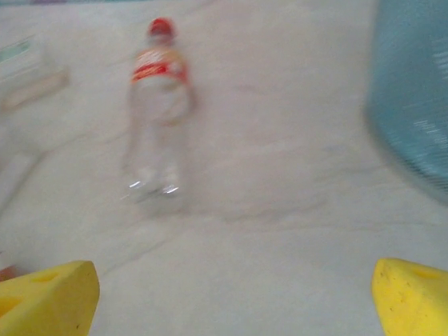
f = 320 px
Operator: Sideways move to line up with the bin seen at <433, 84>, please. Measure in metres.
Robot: right: 0.123 meters
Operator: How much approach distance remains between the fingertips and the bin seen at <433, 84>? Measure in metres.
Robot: 0.124 meters
